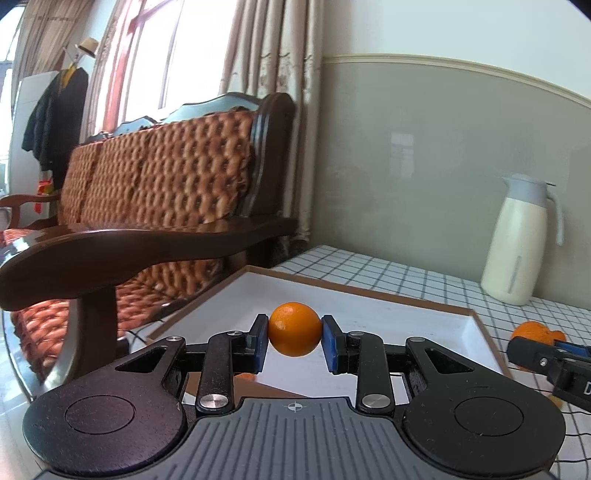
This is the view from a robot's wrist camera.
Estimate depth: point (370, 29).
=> Maybe 60.3 cm.
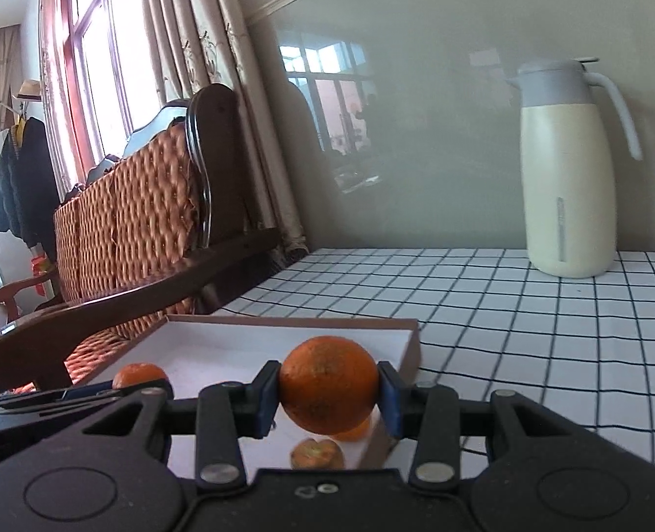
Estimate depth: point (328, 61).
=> Maybe 63.5 cm.
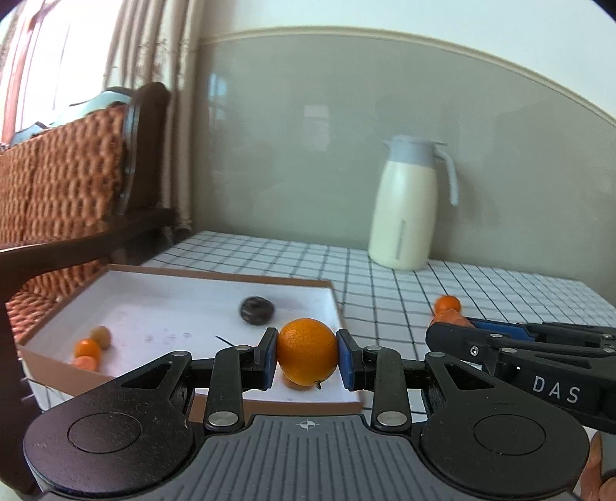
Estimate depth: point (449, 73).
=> Maybe 53.3 cm.
